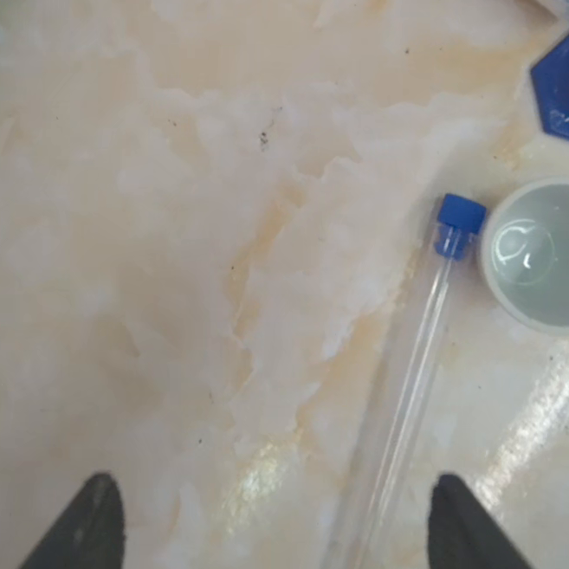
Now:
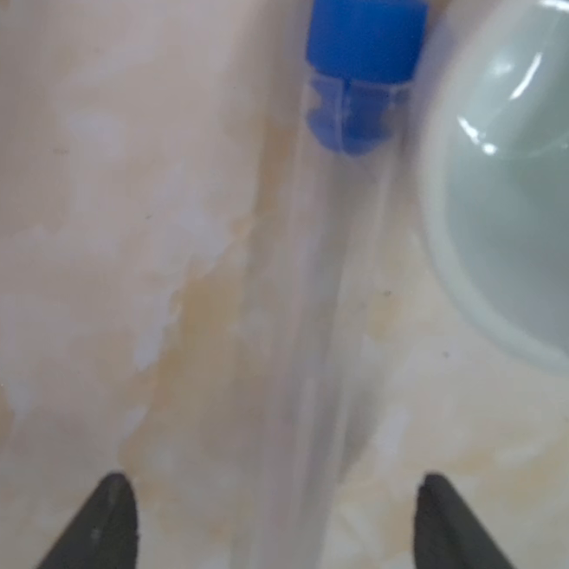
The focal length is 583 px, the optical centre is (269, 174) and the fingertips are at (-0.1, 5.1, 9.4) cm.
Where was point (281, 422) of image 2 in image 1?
[388, 410]
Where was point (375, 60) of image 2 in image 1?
[466, 221]
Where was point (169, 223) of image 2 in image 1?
[359, 284]
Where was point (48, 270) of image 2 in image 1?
[296, 294]
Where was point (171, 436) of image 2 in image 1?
[329, 406]
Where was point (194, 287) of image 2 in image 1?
[362, 319]
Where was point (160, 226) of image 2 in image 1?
[355, 284]
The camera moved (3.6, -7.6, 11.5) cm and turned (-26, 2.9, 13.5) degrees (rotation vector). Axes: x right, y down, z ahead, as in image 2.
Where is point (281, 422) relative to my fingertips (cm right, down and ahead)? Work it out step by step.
In image 1: (388, 410)
Lens distortion: small
With the camera's turn undone = (388, 410) rotated by (26, -2.9, -13.5) degrees = (369, 107)
Shift in y = 107 - 422 = -315 px
Pixels from centre = 107 - 174 = -67 px
Depth = (focal length * move down - pixels from centre * move ahead) / shift = (583 * (-7.6) - (-67) * 11.5) / (-315) = (-4430.8 - (-770.5)) / (-315) = -3660.3 / (-315) = 11.6 cm
Right of the camera ~ 0.2 cm
Down from the camera ~ 4.6 cm
Offset = (right, down, depth) - fingertips = (0.2, 4.6, 11.6) - (-0.1, 5.1, 9.4) = (0.3, -0.5, 2.2) cm
If I closed now, would that point be between the fingertips? no
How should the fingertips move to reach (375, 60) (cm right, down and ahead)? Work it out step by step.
In image 1: (466, 221)
Lens distortion: small, but non-square pixels can throw off triangulation
Estimated depth ~ 7.5 cm
Right of the camera = (x - centre x) * depth / focal length = (375 - 269) * 7.5 / 583 = 1.4 cm
Down from the camera = (y - centre y) * depth / focal length = (60 - 174) * 7.5 / 583 = -1.5 cm
Offset = (right, down, depth) - fingertips = (1.4, -1.5, 7.5) - (-0.1, 5.1, 9.4) = (1.5, -6.6, -1.9) cm
If I closed now, would that point be between the fingertips? no
